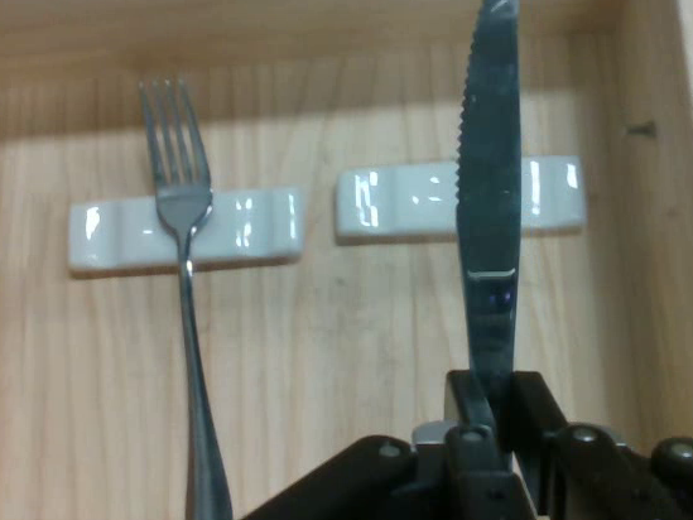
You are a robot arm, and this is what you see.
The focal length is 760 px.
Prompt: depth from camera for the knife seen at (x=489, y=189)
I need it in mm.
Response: It's about 169 millimeters away.

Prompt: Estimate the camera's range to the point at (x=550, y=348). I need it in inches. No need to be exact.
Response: It's about 13 inches away.

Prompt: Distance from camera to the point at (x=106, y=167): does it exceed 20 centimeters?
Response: Yes

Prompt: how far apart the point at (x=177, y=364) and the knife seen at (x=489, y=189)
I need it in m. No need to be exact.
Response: I'd say 0.21 meters.

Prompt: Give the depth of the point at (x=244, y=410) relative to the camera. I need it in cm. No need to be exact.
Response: I'd say 33 centimeters.

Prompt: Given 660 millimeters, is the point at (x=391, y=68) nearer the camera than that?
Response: Yes

